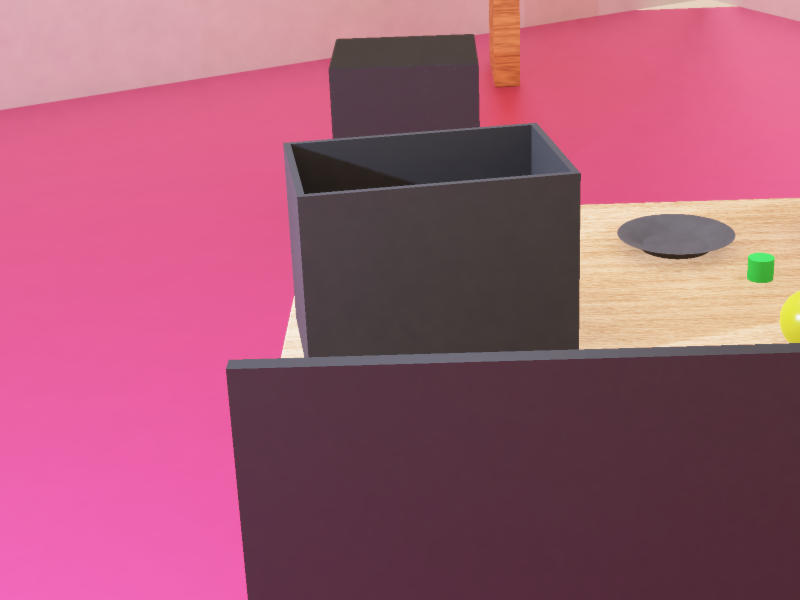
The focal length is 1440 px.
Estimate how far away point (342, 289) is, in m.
1.528
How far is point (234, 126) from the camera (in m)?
4.748
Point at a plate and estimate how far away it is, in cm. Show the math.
Pixel: (676, 235)
Opposite edges: (618, 236), (734, 236)
Apparent span = 734 - 618 = 116 px
Actual span ≈ 15.1 cm
Depth = focal length * actual span / apparent span = 1440 * 15.1 / 116 = 187.4 cm
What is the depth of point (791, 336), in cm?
158.3
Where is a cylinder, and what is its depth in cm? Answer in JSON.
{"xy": [760, 267], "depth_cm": 178.2}
